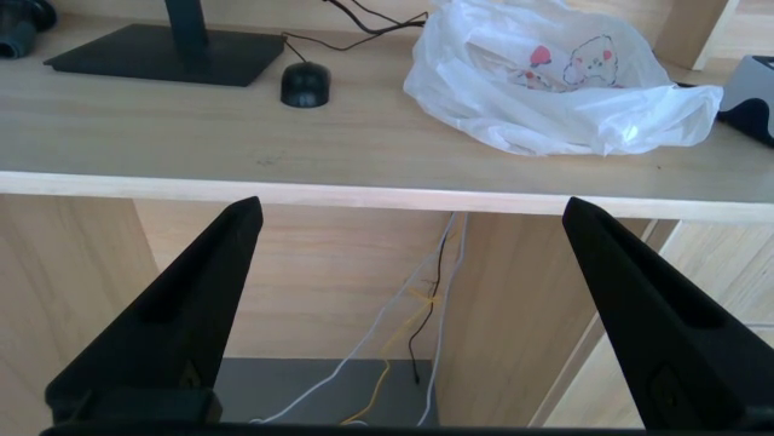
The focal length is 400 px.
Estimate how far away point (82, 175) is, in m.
0.290
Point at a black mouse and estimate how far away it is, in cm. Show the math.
Location: (307, 76)
Opposite edges: (282, 84), (329, 84)
Apparent span = 329 - 282 = 47 px
Actual span ≈ 5.0 cm
Distance = focal length · actual span / apparent span = 400 · 5.0 / 47 = 42.6 cm
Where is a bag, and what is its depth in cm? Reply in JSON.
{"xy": [538, 74], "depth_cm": 54.5}
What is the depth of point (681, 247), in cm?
35.3
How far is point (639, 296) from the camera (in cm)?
9.2
